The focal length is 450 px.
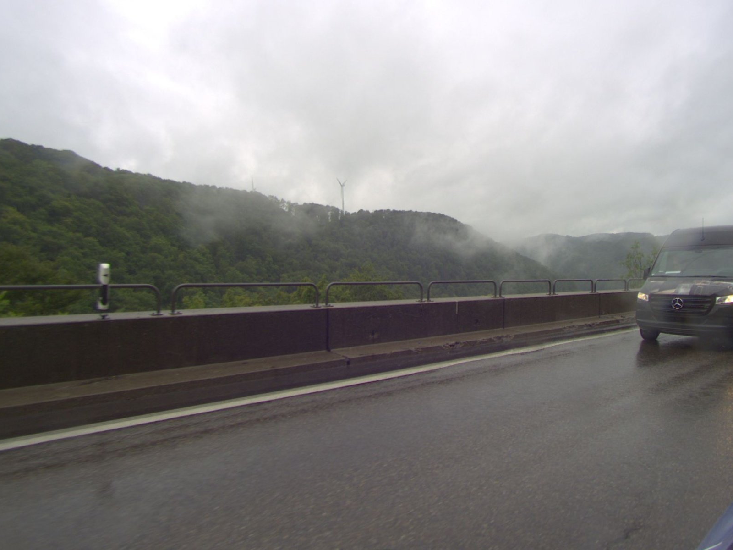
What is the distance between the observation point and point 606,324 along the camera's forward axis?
12489 millimetres

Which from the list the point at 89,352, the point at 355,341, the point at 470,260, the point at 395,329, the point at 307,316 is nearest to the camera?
the point at 89,352

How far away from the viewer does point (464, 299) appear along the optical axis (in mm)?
9845

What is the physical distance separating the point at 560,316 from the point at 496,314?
2916 mm

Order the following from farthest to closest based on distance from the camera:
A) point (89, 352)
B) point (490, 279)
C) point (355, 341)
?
point (490, 279) → point (355, 341) → point (89, 352)

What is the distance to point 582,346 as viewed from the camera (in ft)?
29.6

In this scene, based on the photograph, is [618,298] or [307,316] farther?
[618,298]

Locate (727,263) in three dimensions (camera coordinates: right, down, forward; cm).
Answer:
(833, -25, 1010)

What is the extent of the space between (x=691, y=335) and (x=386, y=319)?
604 centimetres

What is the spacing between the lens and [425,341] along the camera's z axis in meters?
8.71

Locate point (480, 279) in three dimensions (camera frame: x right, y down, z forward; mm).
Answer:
(2668, 100, 10482)

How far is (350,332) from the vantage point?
8.07 meters

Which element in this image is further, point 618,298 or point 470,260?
point 618,298

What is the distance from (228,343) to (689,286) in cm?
878

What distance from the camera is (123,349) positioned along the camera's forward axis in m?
5.94

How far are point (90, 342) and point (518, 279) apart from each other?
9154mm

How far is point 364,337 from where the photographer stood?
8220 mm

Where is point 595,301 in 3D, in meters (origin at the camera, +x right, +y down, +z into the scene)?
(6.97, 0.79, 13.53)

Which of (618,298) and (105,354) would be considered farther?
(618,298)

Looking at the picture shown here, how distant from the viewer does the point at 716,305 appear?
27.9 feet

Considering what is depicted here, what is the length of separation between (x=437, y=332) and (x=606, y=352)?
3.16 metres

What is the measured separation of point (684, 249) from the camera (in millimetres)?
10678

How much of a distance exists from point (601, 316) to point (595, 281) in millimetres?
1050
